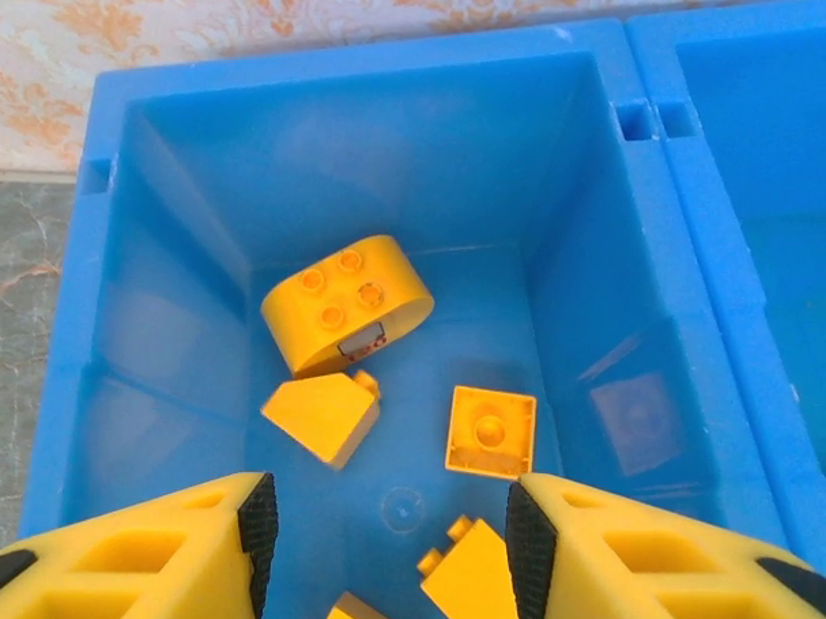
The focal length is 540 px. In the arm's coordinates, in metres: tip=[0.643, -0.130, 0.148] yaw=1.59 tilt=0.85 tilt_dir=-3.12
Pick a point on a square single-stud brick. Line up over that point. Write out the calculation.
Square single-stud brick: at (490, 430)
Spot straight below the gripper: (397, 514)
Gap right in the picture: about 0.037 m
Gap up in the picture: about 0.029 m
Picture right, in the arm's axes = (cos(yaw), sin(yaw)) = (cos(1.59), sin(1.59)) = (-0.019, 1.000)
Picture up, in the arm's axes = (-sin(yaw), cos(yaw)) = (-1.000, -0.019)
Move = gap right * picture right + gap up * picture up = 0.037 * (-0.019, 1.000) + 0.029 * (-1.000, -0.019) = (-0.030, 0.036) m
New position = tip + move = (0.643, -0.130) + (-0.030, 0.036) = (0.613, -0.094) m
Distance to move = sqrt((-0.030)^2 + 0.036^2) = 0.047 m
Lined up before moving (within 0.02 m)? 0.047 >= 0.02, so no
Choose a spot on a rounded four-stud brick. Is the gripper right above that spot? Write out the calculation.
Rounded four-stud brick: at (347, 304)
Spot straight below the gripper: (397, 514)
Gap right in the picture: about -0.017 m
Gap up in the picture: about 0.072 m
Picture right, in the arm's axes = (cos(yaw), sin(yaw)) = (cos(1.59), sin(1.59)) = (-0.019, 1.000)
Picture up, in the arm's axes = (-sin(yaw), cos(yaw)) = (-1.000, -0.019)
Move = gap right * picture right + gap up * picture up = -0.017 * (-0.019, 1.000) + 0.072 * (-1.000, -0.019) = (-0.072, -0.018) m
New position = tip + move = (0.643, -0.130) + (-0.072, -0.018) = (0.571, -0.148) m
Distance to move = sqrt((-0.072)^2 + (-0.018)^2) = 0.074 m
Lined up (within 0.02 m)? 0.074 >= 0.02, so no
